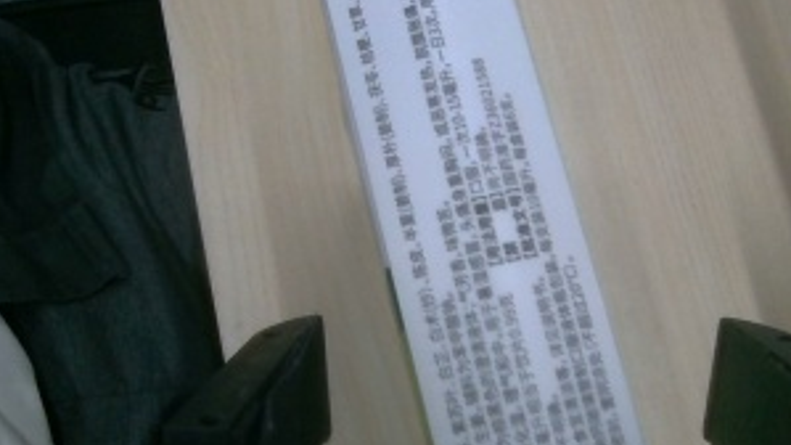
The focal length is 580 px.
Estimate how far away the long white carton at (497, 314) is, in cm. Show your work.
Actual span ≈ 2.6 cm
Endpoints: (409, 337), (601, 289)
Span in pixels = √((601 − 409)² + (337 − 289)²) = 198 px
Distance = focal length × actual span / span in pixels = 580 × 2.6 / 198 = 7.6 cm
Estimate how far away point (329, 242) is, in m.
0.169
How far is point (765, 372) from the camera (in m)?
0.088
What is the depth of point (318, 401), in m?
0.095
